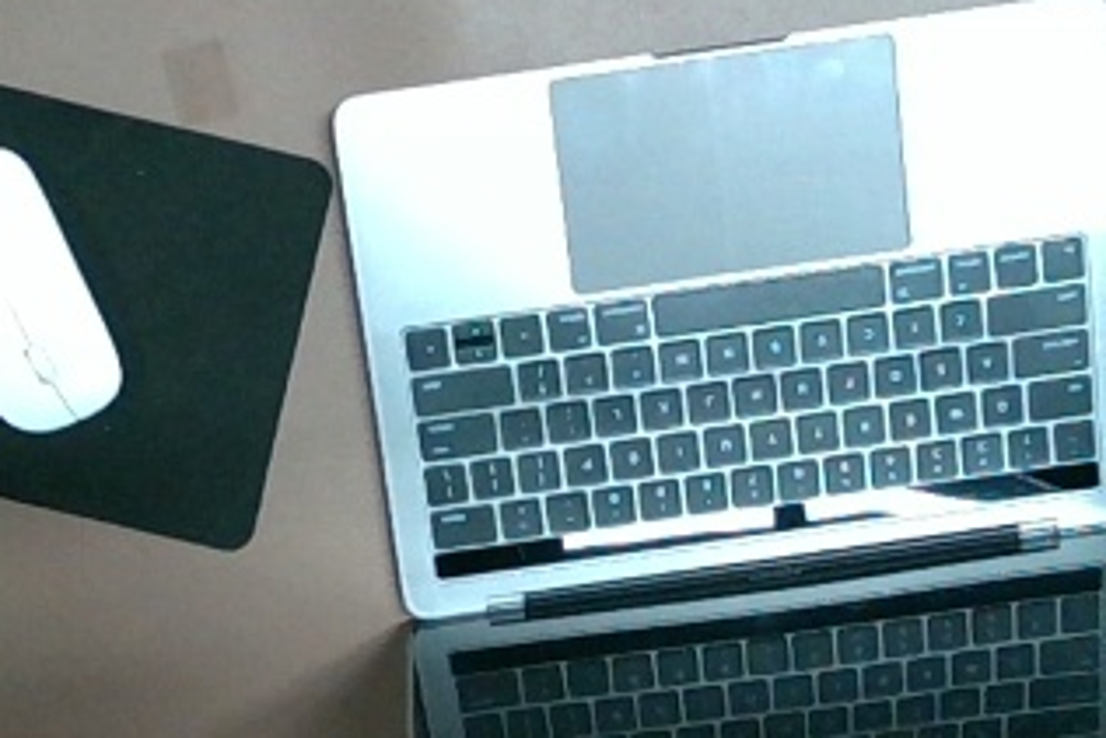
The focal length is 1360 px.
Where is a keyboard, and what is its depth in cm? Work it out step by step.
Location: (939, 365)
Endpoints: (422, 451), (1091, 355)
Apparent size = √((1091 - 422)² + (451 - 355)²) = 676 px
True size ≈ 26.9 cm
Depth = focal length · true size / apparent size = 1360 · 26.9 / 676 = 54.1 cm
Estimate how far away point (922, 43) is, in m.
0.520
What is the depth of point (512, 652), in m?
0.514
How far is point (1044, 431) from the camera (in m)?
0.543
